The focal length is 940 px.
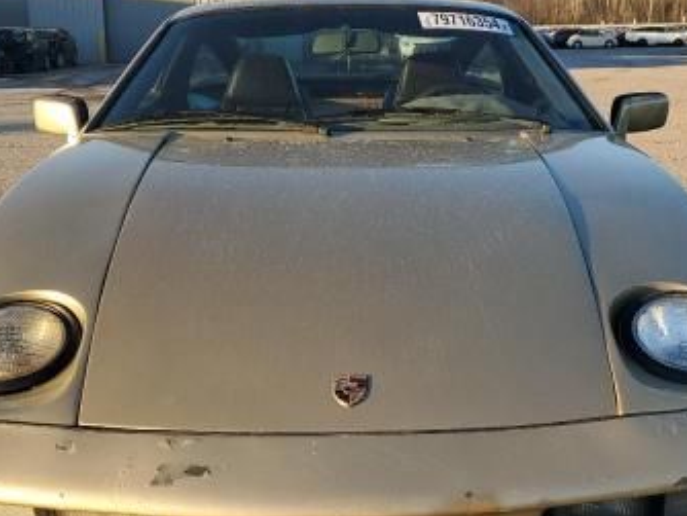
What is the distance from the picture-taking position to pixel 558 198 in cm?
218

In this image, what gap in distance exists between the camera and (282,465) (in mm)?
1555

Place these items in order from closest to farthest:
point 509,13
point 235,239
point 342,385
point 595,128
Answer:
point 342,385
point 235,239
point 595,128
point 509,13

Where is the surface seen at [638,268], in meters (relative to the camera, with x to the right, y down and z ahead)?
(0.61, 0.02, 1.94)

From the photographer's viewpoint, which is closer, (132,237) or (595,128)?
(132,237)

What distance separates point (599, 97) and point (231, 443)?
17984 millimetres

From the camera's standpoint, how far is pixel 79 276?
6.29 feet

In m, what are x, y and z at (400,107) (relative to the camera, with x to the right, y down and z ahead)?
(0.18, -0.46, 2.97)

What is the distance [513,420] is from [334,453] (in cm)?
33

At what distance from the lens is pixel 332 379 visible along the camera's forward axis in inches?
66.3

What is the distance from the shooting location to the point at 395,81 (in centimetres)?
314

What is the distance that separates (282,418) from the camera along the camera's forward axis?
1628mm

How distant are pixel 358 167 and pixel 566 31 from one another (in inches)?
2271

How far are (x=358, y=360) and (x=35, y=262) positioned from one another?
0.74 meters

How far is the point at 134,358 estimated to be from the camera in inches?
68.7

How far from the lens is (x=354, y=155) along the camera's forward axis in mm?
2465

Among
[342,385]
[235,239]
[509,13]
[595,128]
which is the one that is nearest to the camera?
[342,385]

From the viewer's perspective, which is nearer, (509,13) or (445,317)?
(445,317)

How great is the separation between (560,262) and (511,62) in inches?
57.3

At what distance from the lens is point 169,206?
2.13 metres

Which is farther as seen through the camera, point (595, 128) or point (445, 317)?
point (595, 128)

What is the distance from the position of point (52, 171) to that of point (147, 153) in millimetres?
244

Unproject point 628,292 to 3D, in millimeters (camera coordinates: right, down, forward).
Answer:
(571, 71, 1887)
